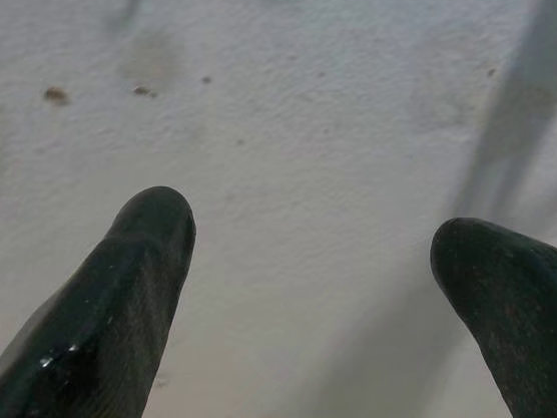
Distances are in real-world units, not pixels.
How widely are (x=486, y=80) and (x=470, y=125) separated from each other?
0.03 metres

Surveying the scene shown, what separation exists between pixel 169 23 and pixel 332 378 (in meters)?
0.26

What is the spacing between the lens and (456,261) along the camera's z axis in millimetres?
93

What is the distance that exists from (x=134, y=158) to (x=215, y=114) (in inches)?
1.62

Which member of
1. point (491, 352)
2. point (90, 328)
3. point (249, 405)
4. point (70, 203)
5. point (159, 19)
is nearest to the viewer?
point (90, 328)

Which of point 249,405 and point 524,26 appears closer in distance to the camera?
point 524,26

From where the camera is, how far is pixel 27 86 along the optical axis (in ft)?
0.52

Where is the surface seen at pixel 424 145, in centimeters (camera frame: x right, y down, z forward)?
(8.2, -3.5, 22.4)

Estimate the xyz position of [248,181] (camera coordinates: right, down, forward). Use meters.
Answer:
(-0.014, -0.013, 0.203)

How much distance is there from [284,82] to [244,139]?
32mm

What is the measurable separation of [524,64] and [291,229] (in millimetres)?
156

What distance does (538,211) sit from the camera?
0.28m

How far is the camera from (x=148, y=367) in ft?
0.25

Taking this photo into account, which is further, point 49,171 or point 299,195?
point 299,195

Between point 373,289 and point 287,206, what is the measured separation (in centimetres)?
9.1

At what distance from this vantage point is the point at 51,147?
17.2cm

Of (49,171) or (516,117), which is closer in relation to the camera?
(49,171)

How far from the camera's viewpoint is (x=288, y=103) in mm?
188

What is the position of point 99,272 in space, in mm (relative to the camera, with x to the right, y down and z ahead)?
(-28, 10, 66)

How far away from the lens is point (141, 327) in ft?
0.23

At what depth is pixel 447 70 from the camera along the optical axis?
0.679ft

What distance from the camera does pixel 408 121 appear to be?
0.21 metres

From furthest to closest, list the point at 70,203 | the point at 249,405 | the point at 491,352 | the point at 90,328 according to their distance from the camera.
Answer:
1. the point at 249,405
2. the point at 70,203
3. the point at 491,352
4. the point at 90,328
